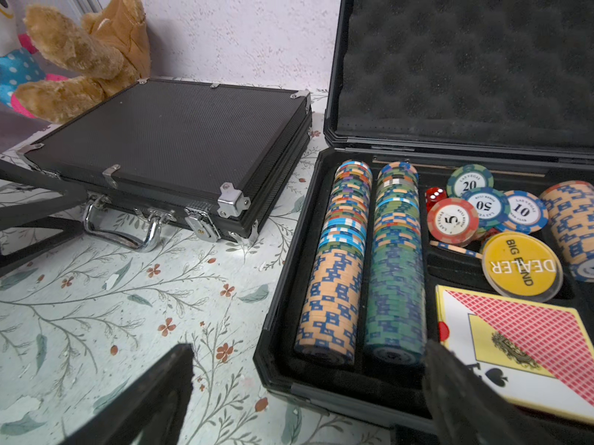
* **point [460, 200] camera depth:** 21.3 centimetres
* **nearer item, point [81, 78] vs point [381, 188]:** point [381, 188]
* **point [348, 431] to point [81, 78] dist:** 60.6 centimetres
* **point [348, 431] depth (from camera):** 16.1 centimetres
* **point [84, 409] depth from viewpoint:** 19.1 centimetres
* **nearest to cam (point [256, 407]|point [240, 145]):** point [256, 407]
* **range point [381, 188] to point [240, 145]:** 15.6 centimetres
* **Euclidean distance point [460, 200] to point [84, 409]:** 33.3 centimetres
